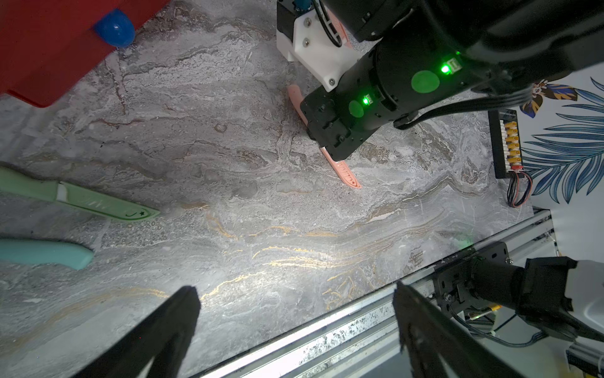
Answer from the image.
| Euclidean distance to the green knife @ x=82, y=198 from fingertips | 9.2 in |
